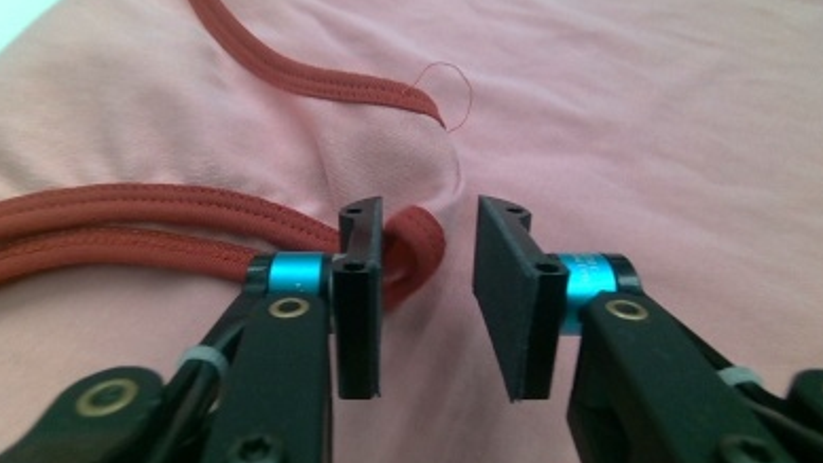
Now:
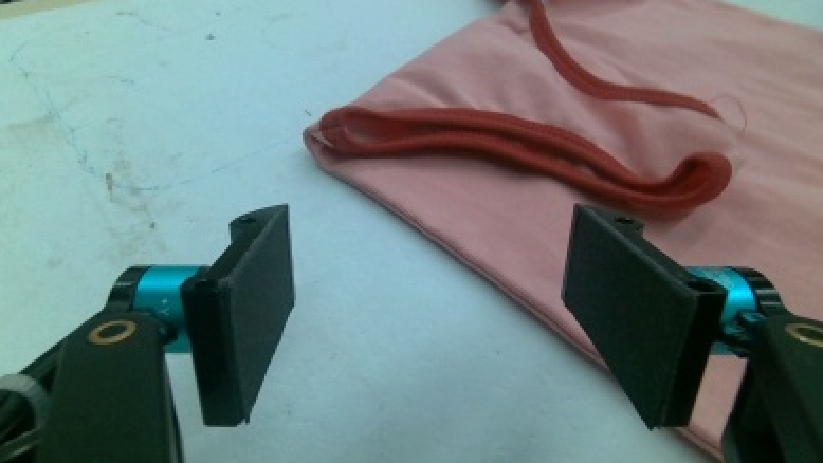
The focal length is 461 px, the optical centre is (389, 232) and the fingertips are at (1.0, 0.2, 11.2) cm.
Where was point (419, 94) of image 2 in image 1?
out of view
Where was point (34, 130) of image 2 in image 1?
out of view
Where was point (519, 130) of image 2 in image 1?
[142, 208]
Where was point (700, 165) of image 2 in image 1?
[398, 240]
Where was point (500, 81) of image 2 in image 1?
[106, 113]
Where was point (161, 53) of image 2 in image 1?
out of view
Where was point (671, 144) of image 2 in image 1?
[370, 175]
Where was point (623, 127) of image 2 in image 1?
[312, 139]
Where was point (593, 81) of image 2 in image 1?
[268, 59]
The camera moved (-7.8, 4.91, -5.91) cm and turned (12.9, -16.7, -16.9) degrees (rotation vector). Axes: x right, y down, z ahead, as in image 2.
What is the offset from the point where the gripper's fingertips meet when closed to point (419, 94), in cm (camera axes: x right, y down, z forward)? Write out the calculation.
Same point in image 1: out of view, so can't triangulate
Estimated depth ≈ 19.7 cm
Right of the camera = (x - centre x) * depth / focal length = (419 - 389) * 19.7 / 461 = 1.3 cm
Down from the camera = (y - centre y) * depth / focal length = (94 - 232) * 19.7 / 461 = -5.9 cm
Offset = (right, down, depth) - fingertips = (1.3, -5.9, 19.7) - (1.0, 0.2, 11.2) = (0.3, -6.1, 8.5) cm
Is that point where the fingertips would close? no
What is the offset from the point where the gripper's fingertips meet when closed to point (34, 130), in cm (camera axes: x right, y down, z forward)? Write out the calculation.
Same point in image 1: out of view, so can't triangulate
Estimated depth ≈ 19.9 cm
Right of the camera ≈ -15.5 cm
Down from the camera ≈ -4.5 cm
Offset = (right, down, depth) - fingertips = (-15.5, -4.5, 19.9) - (1.0, 0.2, 11.2) = (-16.5, -4.7, 8.7) cm
Is that point where the fingertips would close? no
